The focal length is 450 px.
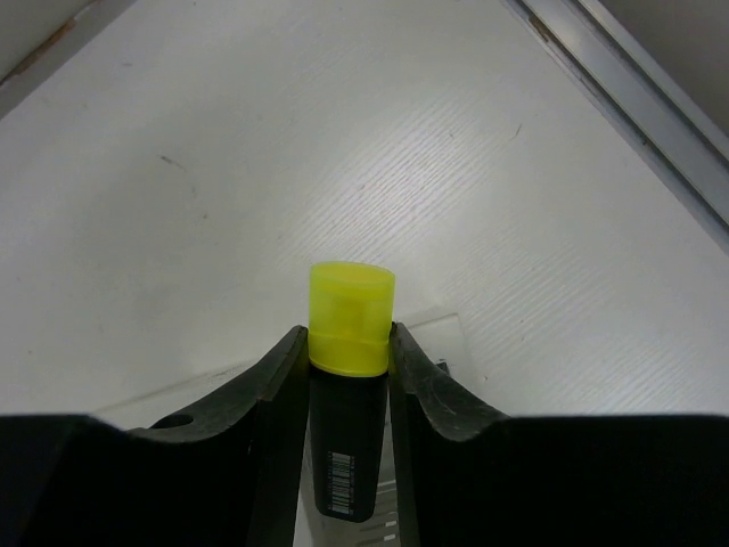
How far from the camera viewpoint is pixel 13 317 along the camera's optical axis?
34.4 cm

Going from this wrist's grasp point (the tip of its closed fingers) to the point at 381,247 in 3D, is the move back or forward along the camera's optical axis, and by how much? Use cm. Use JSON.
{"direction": "forward", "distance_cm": 16.8}

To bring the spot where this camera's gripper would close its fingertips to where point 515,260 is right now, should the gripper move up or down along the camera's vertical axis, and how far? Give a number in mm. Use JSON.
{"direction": "up", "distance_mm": 30}

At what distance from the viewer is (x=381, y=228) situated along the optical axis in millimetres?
318

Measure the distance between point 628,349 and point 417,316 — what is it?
0.14 meters

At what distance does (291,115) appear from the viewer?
32.8 cm

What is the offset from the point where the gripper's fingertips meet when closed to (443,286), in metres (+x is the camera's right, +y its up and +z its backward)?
(0.058, 0.012, -0.163)

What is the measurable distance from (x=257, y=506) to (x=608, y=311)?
0.959 feet

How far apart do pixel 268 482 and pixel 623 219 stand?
1.000 ft

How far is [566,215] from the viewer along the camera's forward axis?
306 mm

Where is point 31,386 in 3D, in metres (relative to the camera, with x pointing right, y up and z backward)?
(-0.256, -0.084, -0.340)

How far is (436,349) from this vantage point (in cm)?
18.5

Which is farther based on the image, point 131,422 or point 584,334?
point 131,422

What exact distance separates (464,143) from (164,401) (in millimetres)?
285

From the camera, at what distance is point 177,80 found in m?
0.34

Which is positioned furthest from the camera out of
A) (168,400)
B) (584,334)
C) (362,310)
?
(168,400)

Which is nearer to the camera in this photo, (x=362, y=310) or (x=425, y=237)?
(x=362, y=310)

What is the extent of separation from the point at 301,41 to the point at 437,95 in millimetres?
109

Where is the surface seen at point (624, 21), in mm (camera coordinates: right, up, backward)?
(185, 184, -320)

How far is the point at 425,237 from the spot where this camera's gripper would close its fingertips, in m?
0.18

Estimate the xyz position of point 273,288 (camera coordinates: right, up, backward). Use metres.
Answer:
(-0.066, -0.009, -0.323)

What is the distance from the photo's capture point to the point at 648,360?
29.7 centimetres

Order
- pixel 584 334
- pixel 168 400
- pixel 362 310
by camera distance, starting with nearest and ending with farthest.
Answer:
pixel 362 310 → pixel 584 334 → pixel 168 400

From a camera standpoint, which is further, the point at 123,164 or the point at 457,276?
the point at 123,164

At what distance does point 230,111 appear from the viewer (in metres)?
0.33

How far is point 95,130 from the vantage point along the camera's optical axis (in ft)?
1.13

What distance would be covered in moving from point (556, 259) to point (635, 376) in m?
0.09
